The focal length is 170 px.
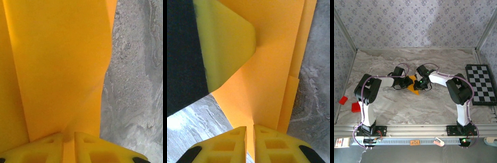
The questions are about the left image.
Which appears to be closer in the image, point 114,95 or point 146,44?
point 114,95

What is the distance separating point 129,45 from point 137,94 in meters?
0.06

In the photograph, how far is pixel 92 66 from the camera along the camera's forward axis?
0.311ft

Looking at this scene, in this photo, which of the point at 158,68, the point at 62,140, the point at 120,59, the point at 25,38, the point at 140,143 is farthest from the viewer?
the point at 140,143

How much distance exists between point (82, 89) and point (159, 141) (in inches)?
13.12

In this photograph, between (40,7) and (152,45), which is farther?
(152,45)

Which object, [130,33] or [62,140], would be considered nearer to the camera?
[62,140]

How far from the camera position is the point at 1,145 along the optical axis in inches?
2.54

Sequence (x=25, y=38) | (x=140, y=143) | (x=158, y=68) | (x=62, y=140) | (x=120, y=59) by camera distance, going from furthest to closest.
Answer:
(x=140, y=143) → (x=158, y=68) → (x=120, y=59) → (x=62, y=140) → (x=25, y=38)

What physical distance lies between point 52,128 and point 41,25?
0.166 feet

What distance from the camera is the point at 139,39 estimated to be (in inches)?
5.45

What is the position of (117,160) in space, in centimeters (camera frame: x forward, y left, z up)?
(6.5, -1.3, -3.0)

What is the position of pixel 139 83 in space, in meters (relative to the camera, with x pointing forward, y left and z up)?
(0.167, -0.056, -0.002)

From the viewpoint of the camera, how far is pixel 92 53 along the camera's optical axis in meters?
0.09

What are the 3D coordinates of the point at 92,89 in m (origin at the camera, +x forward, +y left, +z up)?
(0.101, -0.006, -0.005)

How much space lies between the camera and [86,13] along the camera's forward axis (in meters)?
0.08

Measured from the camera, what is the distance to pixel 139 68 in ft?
0.52

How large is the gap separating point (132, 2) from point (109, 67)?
46 mm

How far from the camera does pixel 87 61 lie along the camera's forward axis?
0.09m

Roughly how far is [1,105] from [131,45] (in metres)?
0.10

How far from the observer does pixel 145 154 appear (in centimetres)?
28.6

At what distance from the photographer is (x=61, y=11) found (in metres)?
0.07

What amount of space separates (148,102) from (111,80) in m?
0.11
